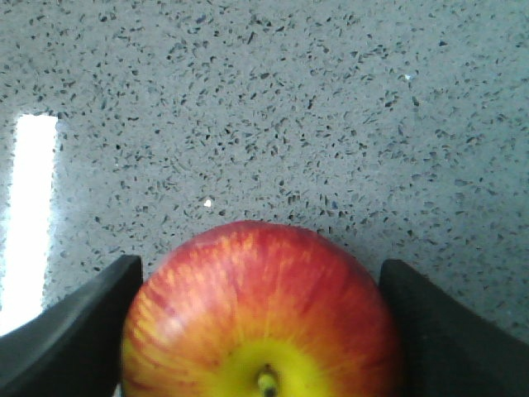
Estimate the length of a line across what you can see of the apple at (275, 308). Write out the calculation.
True size ≈ 5.8 cm
Opposite edges: (130, 308), (388, 308)
Apparent size = 388 - 130 = 258 px
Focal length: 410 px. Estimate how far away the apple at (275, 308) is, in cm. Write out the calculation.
Depth = focal length * true size / apparent size = 410 * 5.8 / 258 = 9.2 cm
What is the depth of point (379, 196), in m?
0.154
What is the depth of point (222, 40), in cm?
16.1
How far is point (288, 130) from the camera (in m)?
0.157
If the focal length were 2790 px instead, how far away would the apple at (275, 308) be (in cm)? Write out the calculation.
Depth = focal length * true size / apparent size = 2790 * 5.8 / 258 = 62.7 cm
